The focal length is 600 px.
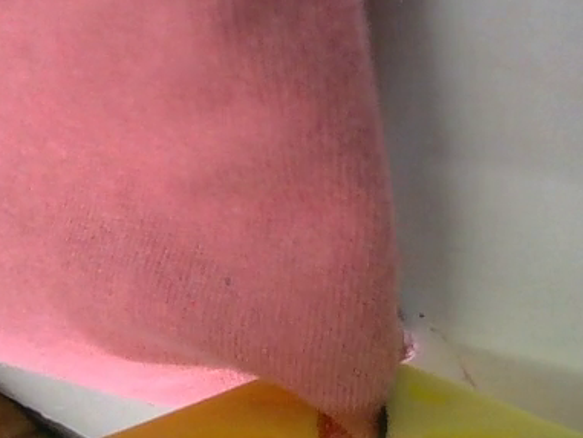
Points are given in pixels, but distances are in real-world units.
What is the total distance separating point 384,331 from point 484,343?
0.01 meters

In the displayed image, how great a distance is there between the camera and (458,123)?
0.194ft

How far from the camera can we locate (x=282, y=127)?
7.2 centimetres

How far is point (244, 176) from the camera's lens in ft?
0.26

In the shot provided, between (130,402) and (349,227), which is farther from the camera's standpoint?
(130,402)

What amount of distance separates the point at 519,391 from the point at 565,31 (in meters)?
0.06

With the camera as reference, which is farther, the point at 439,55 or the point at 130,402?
the point at 130,402

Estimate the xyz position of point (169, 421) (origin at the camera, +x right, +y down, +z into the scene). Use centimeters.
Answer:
(-1.4, 2.4, 7.4)

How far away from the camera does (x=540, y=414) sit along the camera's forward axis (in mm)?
85

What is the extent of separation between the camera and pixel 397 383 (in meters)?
0.08

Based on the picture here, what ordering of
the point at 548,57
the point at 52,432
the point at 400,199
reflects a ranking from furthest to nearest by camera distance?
the point at 52,432
the point at 400,199
the point at 548,57

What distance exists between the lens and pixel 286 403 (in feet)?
0.26

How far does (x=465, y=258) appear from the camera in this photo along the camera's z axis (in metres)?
0.07

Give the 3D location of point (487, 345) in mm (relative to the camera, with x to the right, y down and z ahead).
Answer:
(27, 17, 81)

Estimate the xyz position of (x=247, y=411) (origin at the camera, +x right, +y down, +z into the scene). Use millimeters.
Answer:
(-5, 24, 77)

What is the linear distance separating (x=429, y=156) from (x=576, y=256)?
19 millimetres

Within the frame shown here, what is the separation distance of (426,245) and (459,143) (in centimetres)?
1.8

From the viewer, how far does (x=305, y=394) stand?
0.256 feet

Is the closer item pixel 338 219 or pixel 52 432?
pixel 338 219

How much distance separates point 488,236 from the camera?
0.07 meters

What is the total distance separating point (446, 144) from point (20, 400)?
1.025ft

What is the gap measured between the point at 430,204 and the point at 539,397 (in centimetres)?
3.5

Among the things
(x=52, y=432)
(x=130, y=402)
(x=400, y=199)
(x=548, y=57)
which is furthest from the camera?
(x=52, y=432)
